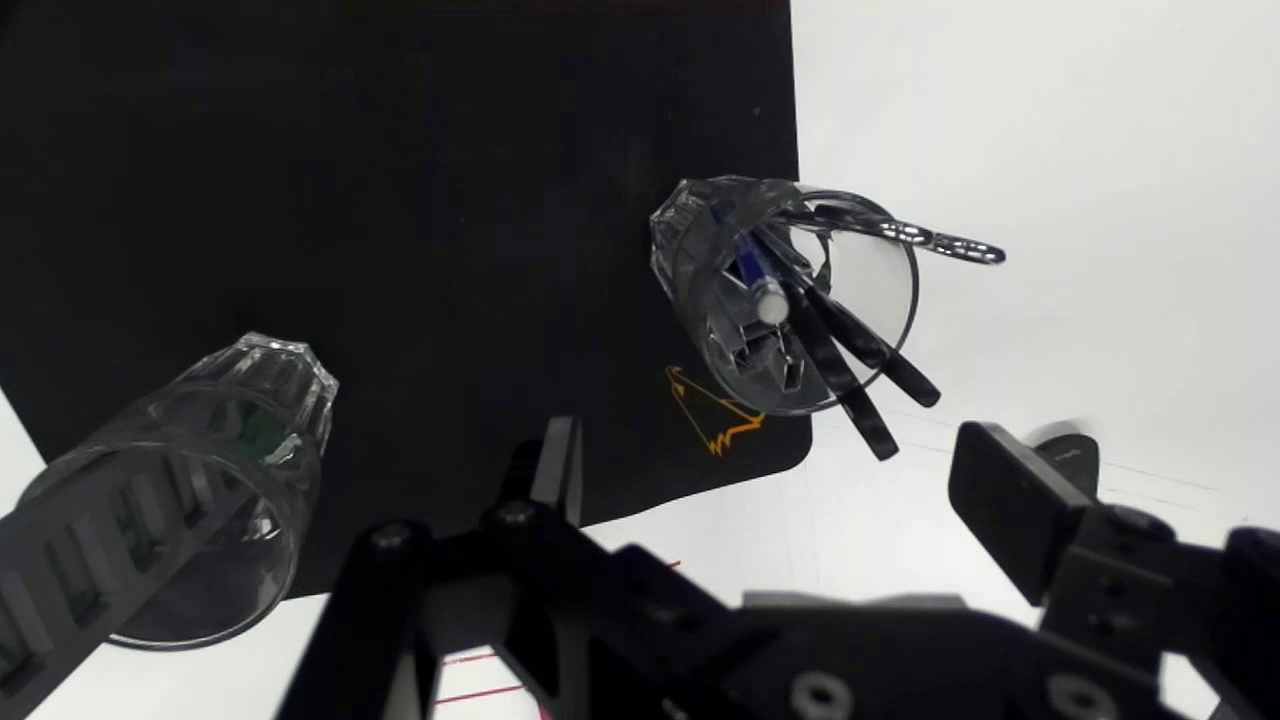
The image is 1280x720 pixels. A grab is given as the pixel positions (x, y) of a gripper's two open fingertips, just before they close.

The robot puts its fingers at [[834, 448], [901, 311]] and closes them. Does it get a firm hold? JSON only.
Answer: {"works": true}

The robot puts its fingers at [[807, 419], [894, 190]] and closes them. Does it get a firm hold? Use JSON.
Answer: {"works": true}

